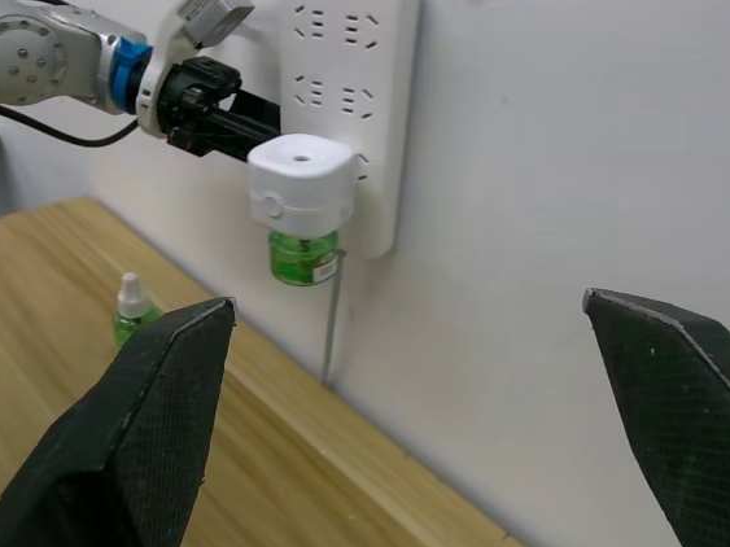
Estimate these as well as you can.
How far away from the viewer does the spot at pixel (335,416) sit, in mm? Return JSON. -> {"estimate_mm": 462}
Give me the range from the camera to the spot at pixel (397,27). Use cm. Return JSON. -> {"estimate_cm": 28.1}
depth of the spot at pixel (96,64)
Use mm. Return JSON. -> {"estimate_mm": 331}
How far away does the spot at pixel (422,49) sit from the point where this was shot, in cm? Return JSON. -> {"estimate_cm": 31.1}
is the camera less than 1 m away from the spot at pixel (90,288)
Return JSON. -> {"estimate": true}
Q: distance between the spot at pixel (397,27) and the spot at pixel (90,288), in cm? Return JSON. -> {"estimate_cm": 45.8}
